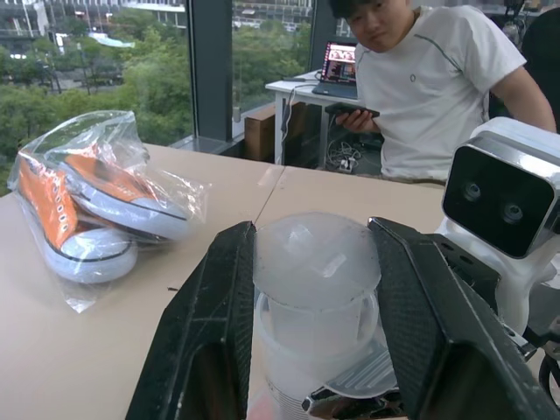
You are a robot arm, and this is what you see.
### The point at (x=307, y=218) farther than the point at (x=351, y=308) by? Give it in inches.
1.0 in

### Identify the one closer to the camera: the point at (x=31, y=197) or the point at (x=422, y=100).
the point at (x=31, y=197)

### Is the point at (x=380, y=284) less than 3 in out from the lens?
no

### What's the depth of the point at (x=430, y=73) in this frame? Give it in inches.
35.6 in

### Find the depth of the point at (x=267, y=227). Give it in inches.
4.5 in

